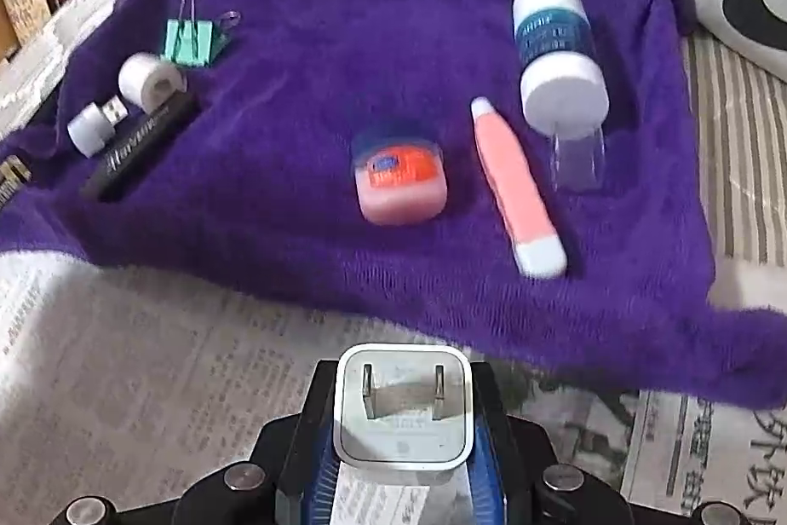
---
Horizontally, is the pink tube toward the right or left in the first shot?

right

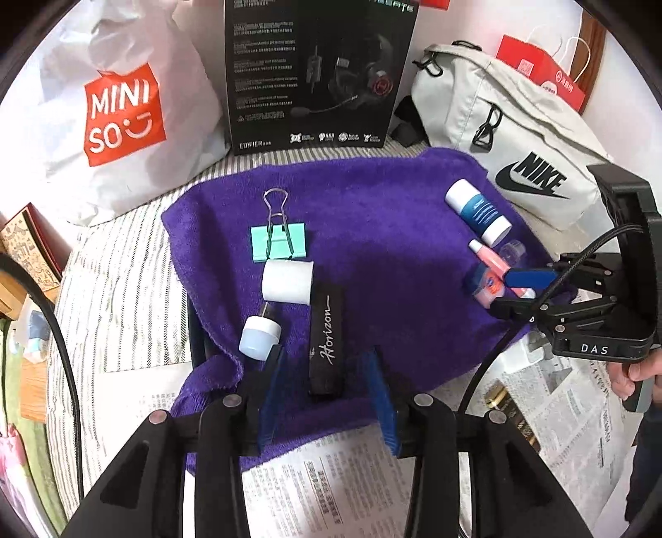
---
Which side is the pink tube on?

right

